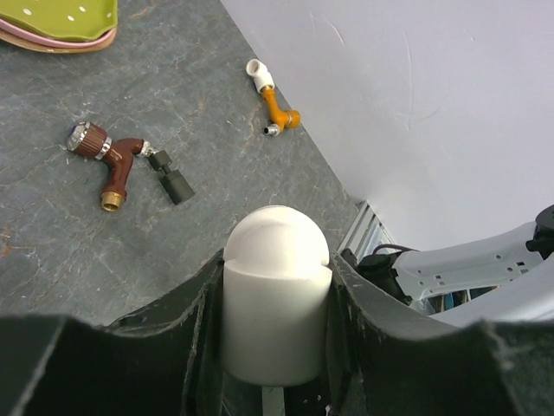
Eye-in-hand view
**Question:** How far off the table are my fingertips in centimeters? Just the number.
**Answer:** 27

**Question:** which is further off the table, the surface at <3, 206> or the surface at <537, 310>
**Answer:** surface at <537, 310>

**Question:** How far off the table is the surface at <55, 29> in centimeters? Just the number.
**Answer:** 4

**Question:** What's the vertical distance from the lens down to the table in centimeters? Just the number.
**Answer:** 37

